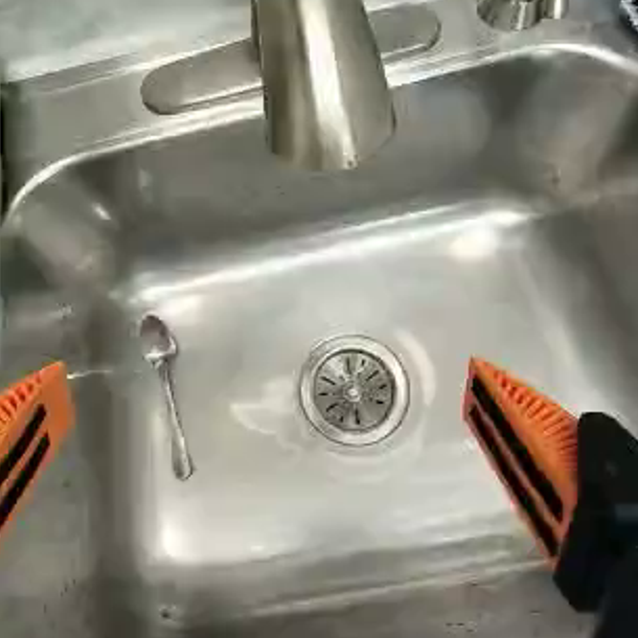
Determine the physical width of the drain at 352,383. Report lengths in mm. 111 millimeters
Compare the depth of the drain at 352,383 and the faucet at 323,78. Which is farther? the drain
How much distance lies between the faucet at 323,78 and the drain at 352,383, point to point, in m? 0.409 meters
